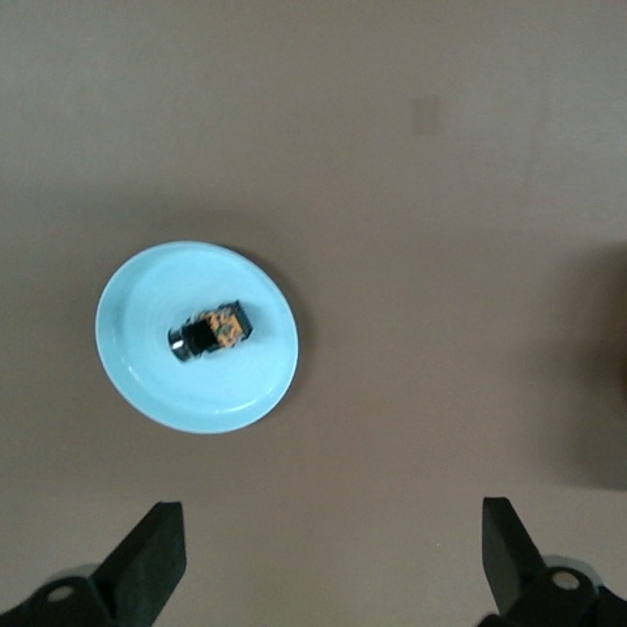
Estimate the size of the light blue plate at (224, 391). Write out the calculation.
True size ≈ 18.9 cm
Edges: (97, 337), (297, 337)
Size in pixels = 297 - 97 = 200 px
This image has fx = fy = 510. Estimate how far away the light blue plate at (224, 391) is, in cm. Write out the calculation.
Distance = focal length · true size / size in pixels = 510 · 18.9 / 200 = 48.2 cm
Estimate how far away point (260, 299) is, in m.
0.467
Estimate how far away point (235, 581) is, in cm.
57.5
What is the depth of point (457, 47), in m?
0.404
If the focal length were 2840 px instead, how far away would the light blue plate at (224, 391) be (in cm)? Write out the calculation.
Distance = focal length · true size / size in pixels = 2840 · 18.9 / 200 = 268.4 cm
